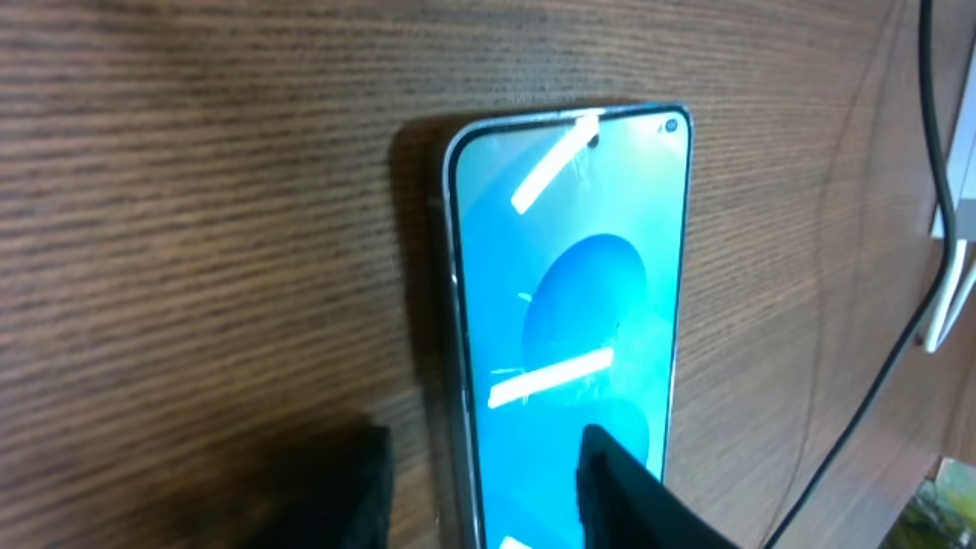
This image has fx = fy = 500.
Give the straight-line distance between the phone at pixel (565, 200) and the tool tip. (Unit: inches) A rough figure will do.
about 2 inches
